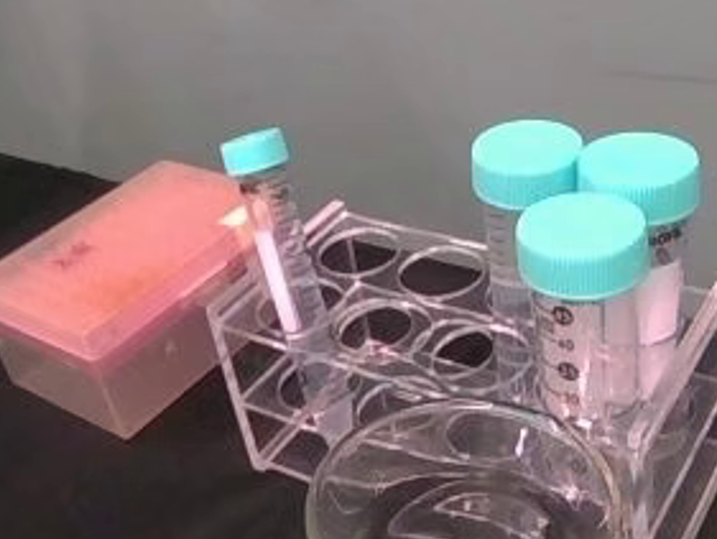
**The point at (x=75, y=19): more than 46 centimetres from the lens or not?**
Yes.

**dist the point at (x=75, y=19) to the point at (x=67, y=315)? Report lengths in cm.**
70.5

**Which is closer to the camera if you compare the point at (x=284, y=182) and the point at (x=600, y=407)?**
point at (x=600, y=407)

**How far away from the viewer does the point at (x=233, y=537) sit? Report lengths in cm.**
35.9

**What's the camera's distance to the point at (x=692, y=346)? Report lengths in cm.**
28.8

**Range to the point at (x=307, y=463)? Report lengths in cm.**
37.6

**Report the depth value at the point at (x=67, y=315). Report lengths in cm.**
39.5

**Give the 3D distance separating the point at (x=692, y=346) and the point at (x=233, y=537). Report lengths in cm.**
17.1

